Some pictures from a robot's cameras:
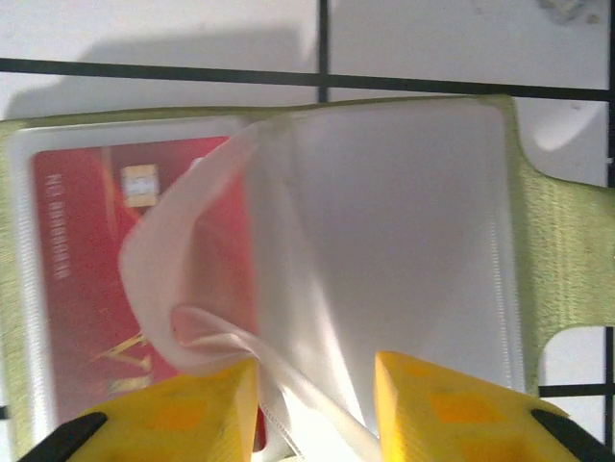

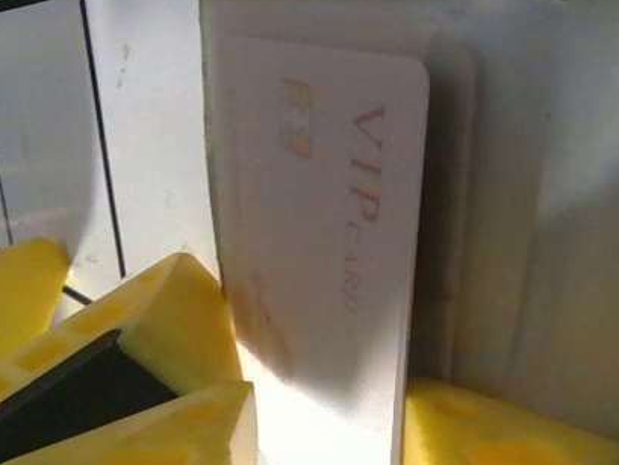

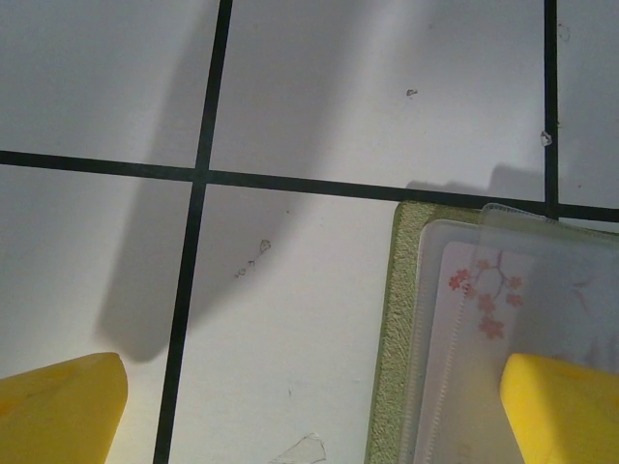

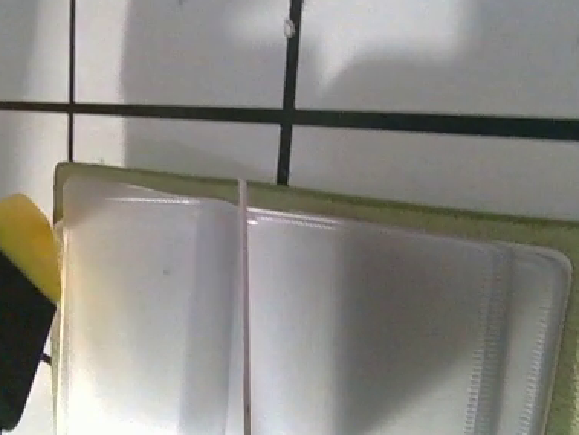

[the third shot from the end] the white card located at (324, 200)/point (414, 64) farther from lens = The white card located at (324, 200).
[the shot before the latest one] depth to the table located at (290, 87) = 4 inches.
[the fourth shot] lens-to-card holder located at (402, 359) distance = 5 inches.
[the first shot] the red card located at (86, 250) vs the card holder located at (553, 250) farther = The card holder.
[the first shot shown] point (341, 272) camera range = 5 inches.
